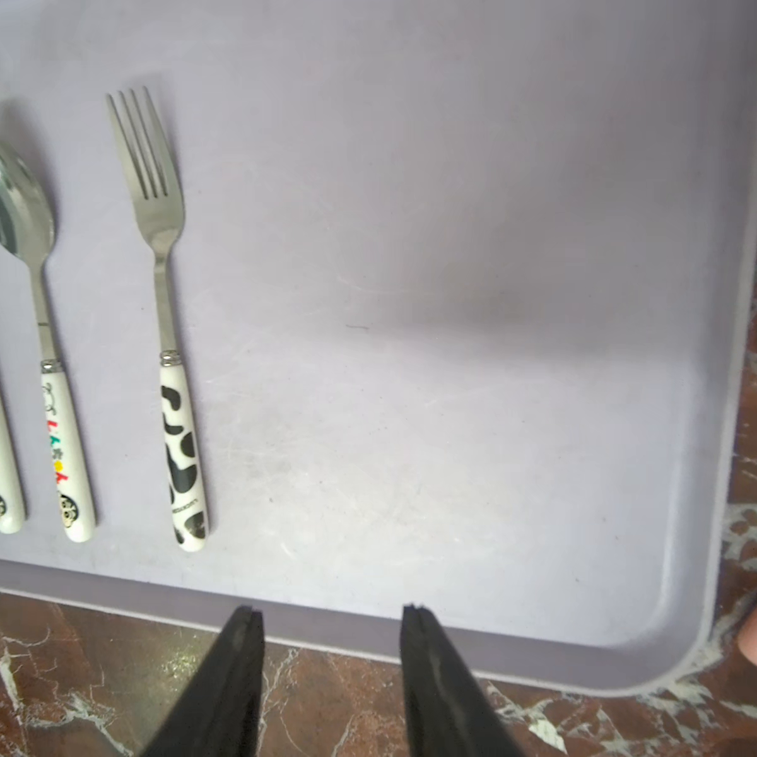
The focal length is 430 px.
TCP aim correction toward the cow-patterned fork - 0.07 metres left, 0.03 metres up
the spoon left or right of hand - left
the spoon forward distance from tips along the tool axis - 0.14 metres
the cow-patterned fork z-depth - 0.19 metres
